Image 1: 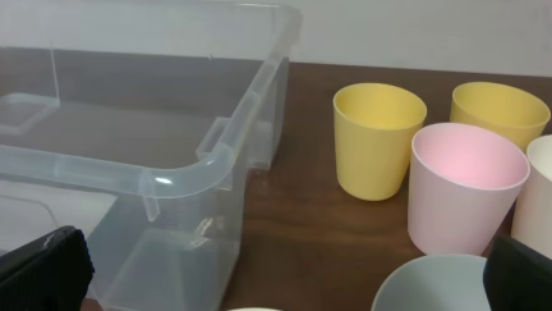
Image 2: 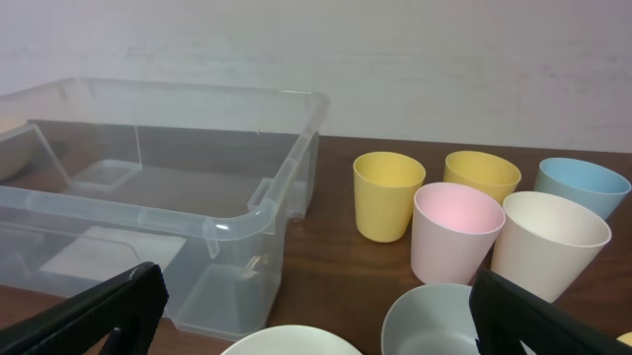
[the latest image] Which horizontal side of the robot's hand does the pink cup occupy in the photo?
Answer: right
